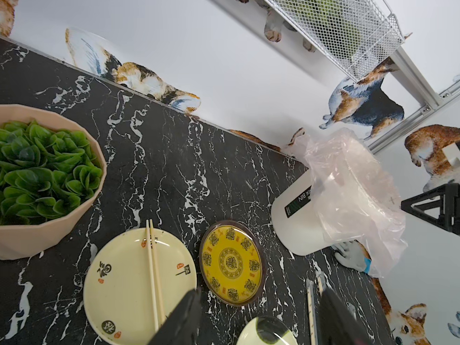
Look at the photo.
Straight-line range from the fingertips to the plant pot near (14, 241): 26.9 cm.
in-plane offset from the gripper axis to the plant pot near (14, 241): Left by 23.5 cm, down by 7.1 cm.
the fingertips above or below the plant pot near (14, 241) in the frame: Below.
